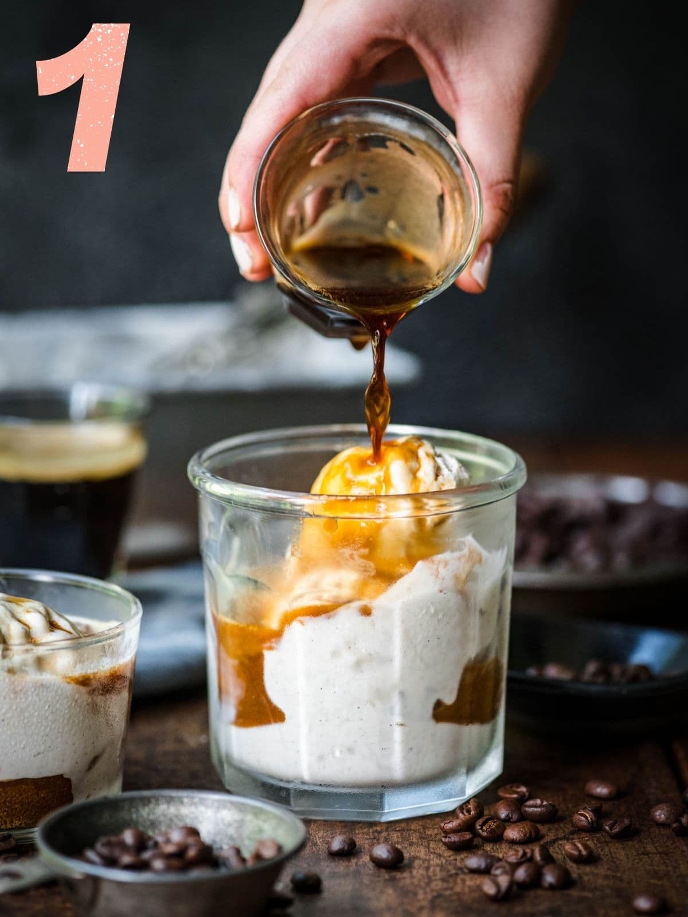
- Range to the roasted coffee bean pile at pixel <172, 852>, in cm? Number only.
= 40.1
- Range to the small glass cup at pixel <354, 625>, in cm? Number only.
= 44.9
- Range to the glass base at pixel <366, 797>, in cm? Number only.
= 46.1
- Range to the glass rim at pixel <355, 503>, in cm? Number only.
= 44.4
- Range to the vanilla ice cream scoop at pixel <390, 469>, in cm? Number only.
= 47.4
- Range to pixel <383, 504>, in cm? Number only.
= 44.4
